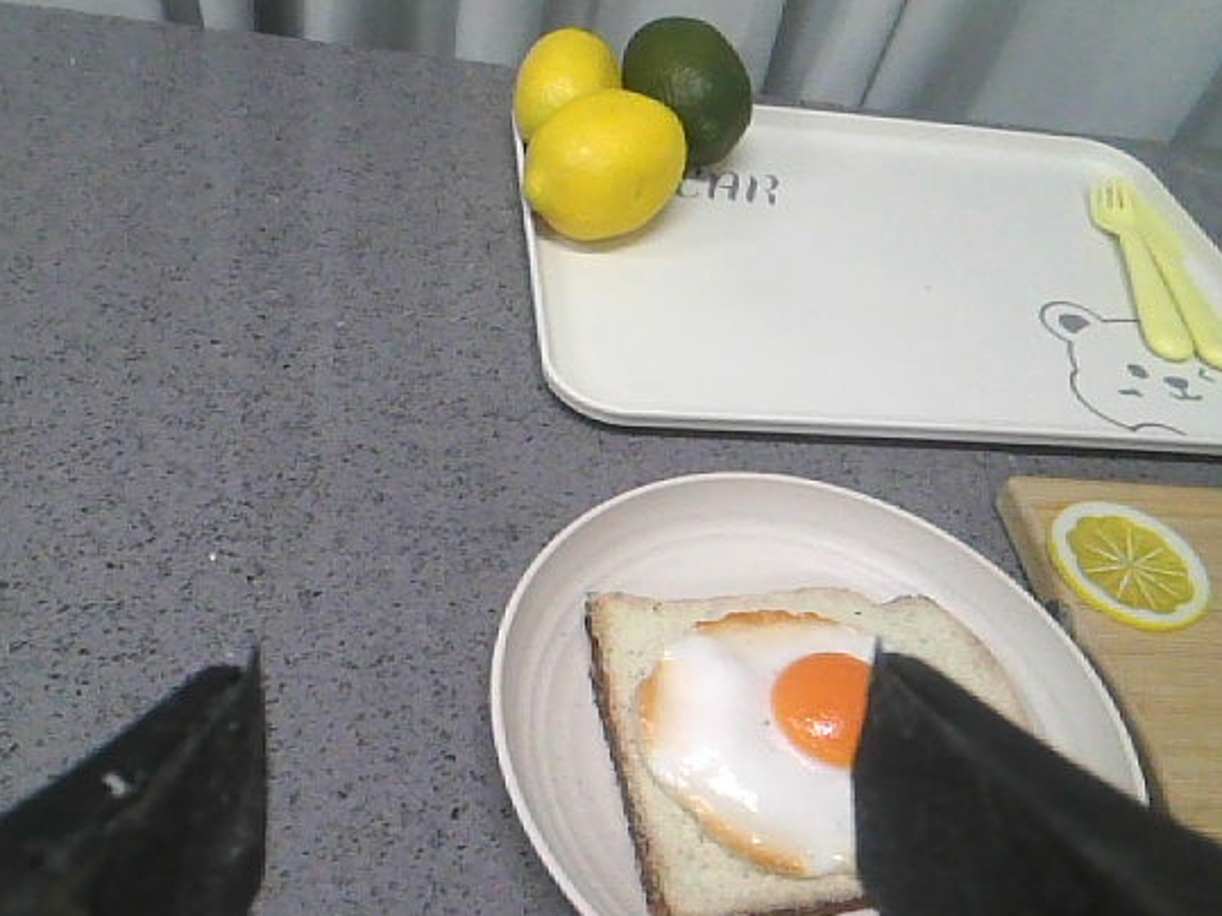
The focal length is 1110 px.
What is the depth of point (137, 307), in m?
0.455
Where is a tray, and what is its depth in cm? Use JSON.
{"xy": [885, 277], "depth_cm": 55.7}
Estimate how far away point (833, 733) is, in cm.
33.0
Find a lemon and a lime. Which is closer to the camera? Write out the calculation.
Lemon: at (608, 157), depth ≈ 49.6 cm
Lime: at (679, 62), depth ≈ 55.0 cm
Compare the depths: 49.6 < 55.0
Closer: lemon
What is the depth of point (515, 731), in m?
0.324
